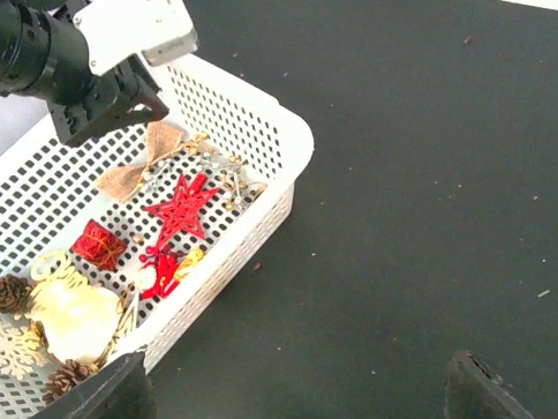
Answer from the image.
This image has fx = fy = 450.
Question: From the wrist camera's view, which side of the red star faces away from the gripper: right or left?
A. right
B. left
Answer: B.

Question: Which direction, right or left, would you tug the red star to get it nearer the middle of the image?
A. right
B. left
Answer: A.

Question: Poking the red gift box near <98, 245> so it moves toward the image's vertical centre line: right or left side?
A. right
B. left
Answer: B.

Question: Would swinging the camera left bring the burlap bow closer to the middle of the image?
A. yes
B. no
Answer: A.

